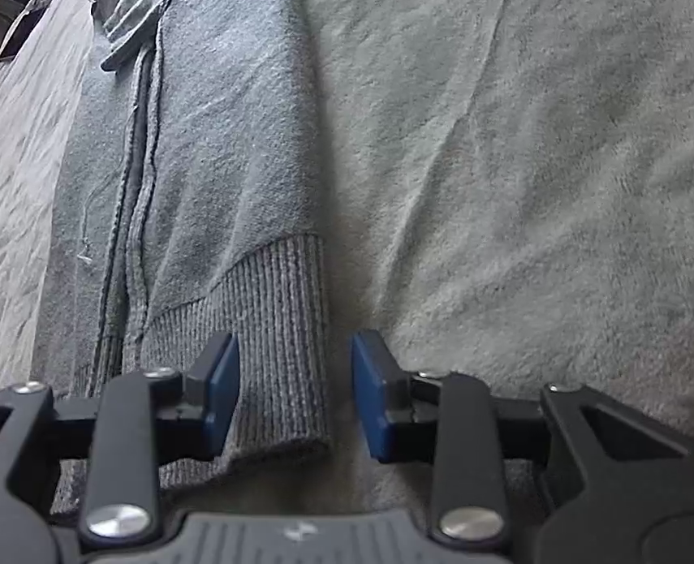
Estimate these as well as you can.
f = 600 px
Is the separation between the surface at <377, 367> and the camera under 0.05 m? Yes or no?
No
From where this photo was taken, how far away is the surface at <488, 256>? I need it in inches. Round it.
Around 6 in
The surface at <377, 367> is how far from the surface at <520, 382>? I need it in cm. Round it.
Around 3 cm
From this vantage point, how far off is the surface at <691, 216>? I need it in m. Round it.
Around 0.11 m
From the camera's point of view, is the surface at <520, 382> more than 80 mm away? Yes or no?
Yes
